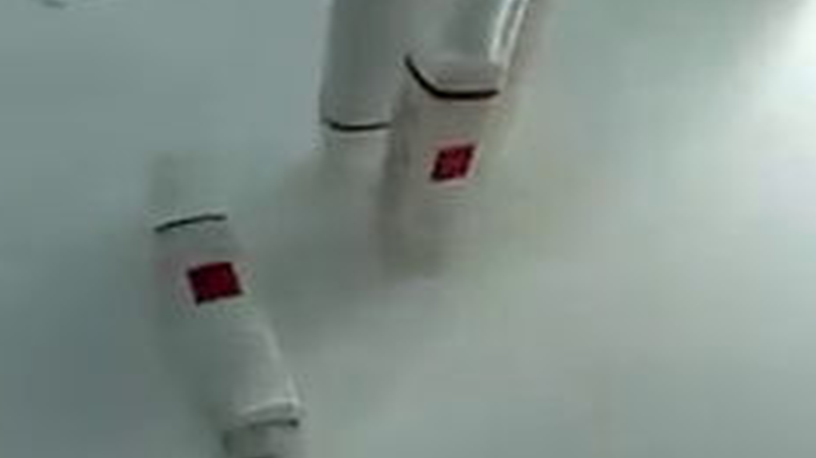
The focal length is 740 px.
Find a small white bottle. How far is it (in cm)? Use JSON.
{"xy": [450, 89], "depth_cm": 23.1}
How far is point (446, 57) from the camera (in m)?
0.225
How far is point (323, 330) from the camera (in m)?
0.266
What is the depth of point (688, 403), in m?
0.275
